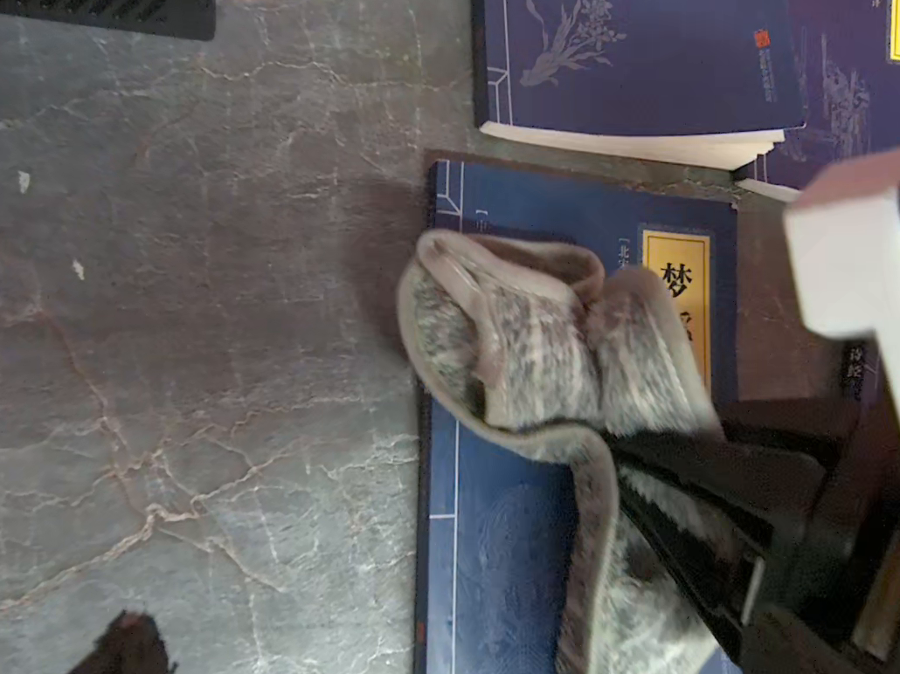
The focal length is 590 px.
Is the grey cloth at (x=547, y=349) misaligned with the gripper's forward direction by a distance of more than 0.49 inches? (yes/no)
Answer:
Yes
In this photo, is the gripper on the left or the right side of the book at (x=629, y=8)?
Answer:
left
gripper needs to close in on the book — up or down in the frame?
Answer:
up
